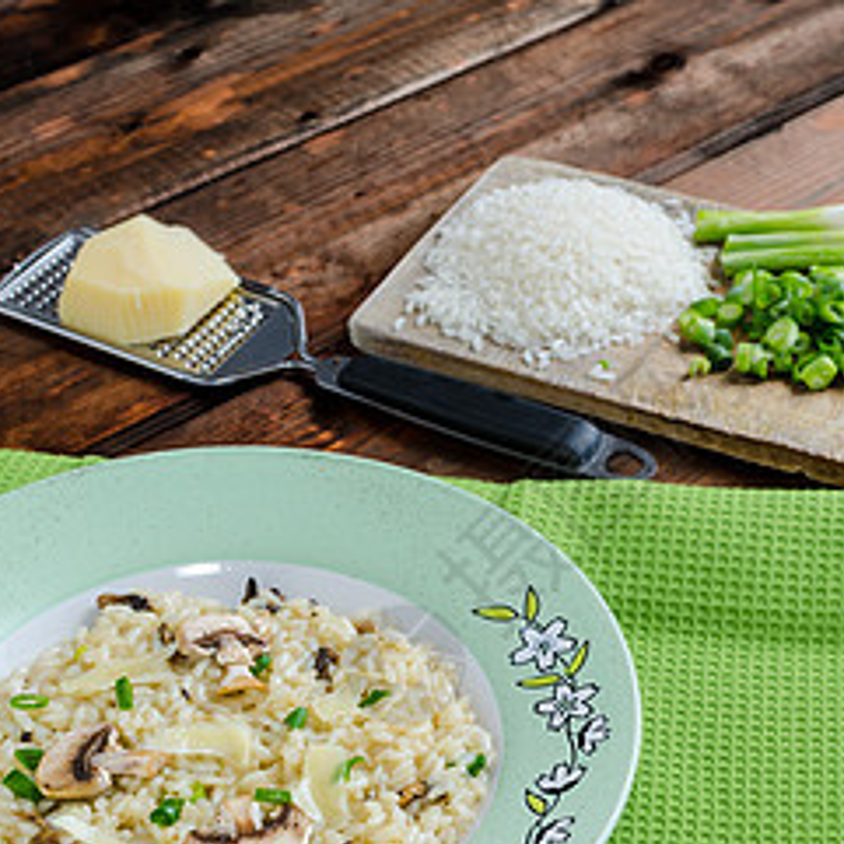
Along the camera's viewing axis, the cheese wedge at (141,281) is 103.2 centimetres out.
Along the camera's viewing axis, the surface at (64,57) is 123.8 centimetres out.
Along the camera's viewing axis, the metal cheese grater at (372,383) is 100.8 centimetres out.
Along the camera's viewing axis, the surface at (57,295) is 106.8 centimetres out.
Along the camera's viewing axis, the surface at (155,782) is 82.2 centimetres out.
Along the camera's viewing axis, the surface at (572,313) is 104.0 centimetres out.
